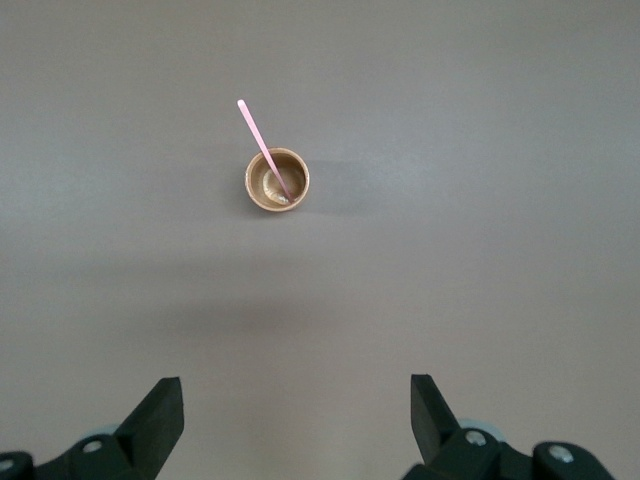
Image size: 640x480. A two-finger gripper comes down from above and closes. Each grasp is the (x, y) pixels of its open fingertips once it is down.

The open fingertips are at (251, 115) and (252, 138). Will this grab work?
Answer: No

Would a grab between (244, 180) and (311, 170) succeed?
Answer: Yes

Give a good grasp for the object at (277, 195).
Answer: [[244, 162], [314, 169]]

